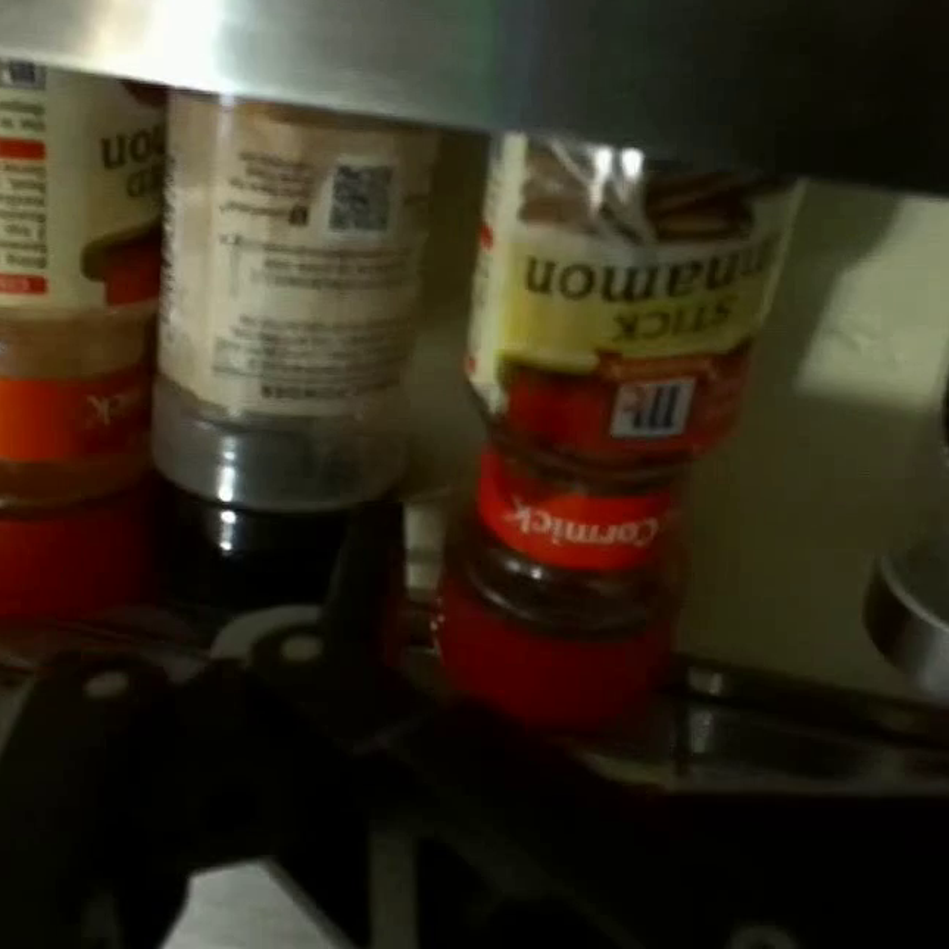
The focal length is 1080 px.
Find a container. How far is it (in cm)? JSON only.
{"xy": [294, 181], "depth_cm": 15.2}
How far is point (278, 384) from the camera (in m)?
0.166
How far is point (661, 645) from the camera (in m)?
0.181
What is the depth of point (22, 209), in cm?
16.2
